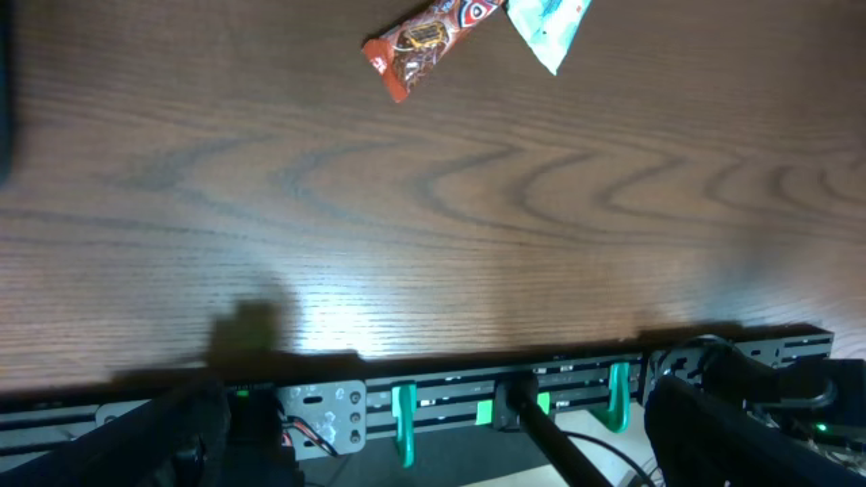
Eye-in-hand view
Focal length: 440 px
[request] Figure out the three-component gripper-frame offset to the red snack bag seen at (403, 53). (Unit: meters)
[reply] 0.026 left, 0.055 up, 0.310 forward
